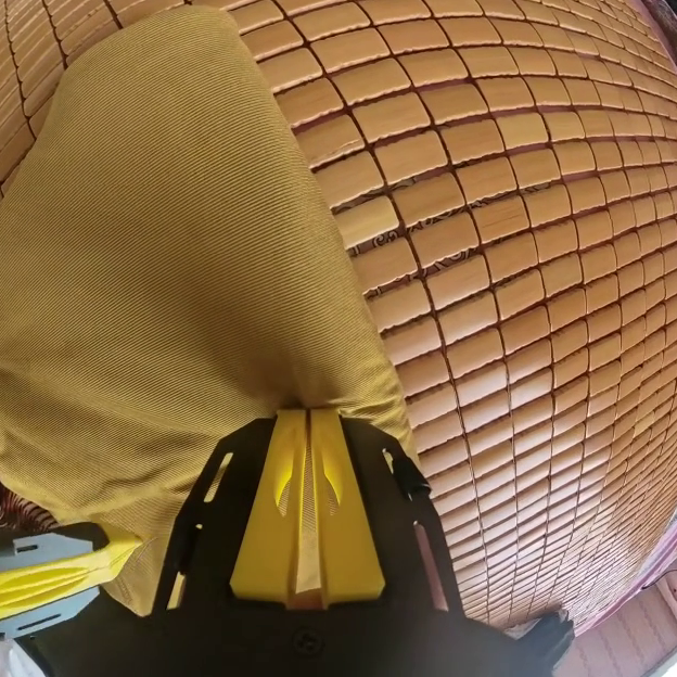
<question>Estimate the distance from the camera to the bamboo mat at pixel [525, 198].</question>
<answer>around 0.153 m</answer>
<question>Can you tell how far point [420, 201] is from the camera?</question>
<answer>around 0.150 m</answer>
<question>Relative to the camera, is point [247, 510] farther off than point [450, 460]?</question>
<answer>nope</answer>
<question>what is distance of point [418, 170] to the camera</question>
<answer>around 0.146 m</answer>
<question>From this vantage point, how far off is point [494, 548]?</question>
<answer>around 0.234 m</answer>
